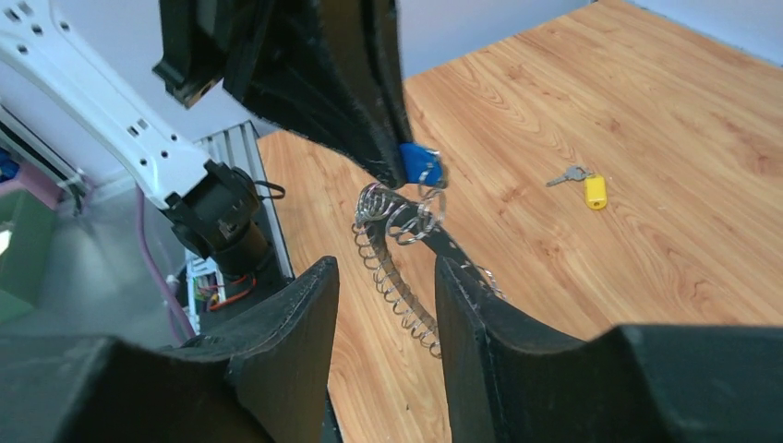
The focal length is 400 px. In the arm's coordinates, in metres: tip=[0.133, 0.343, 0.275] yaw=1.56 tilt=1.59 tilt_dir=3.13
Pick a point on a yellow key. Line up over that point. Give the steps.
Yellow key: at (594, 182)
Spot straight below the gripper: (436, 433)
Gap right in the picture ~ 0.208 m
Gap up in the picture ~ 0.258 m
Picture right, in the arm's axes = (cos(yaw), sin(yaw)) = (cos(1.56), sin(1.56)) = (0.011, 1.000)
Picture up, in the arm's axes = (-sin(yaw), cos(yaw)) = (-1.000, 0.011)
Move = gap right * picture right + gap up * picture up = 0.208 * (0.011, 1.000) + 0.258 * (-1.000, 0.011) = (-0.256, 0.211) m
Goal = tip + move = (0.133, 0.343) + (-0.256, 0.211) = (-0.123, 0.554) m
Distance to move = sqrt((-0.256)**2 + 0.211**2) = 0.332 m
Lined up before the move (within 0.02 m)? 0.332 >= 0.02, so no
